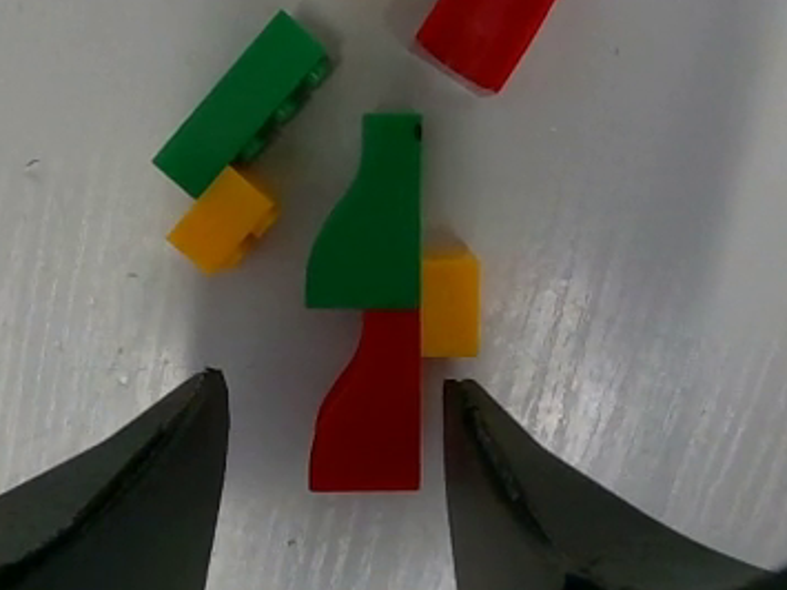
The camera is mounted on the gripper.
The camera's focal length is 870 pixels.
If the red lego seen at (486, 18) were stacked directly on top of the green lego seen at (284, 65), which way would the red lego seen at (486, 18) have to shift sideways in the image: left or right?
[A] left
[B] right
A
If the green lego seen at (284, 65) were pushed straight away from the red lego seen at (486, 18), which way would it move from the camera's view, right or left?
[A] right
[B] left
B
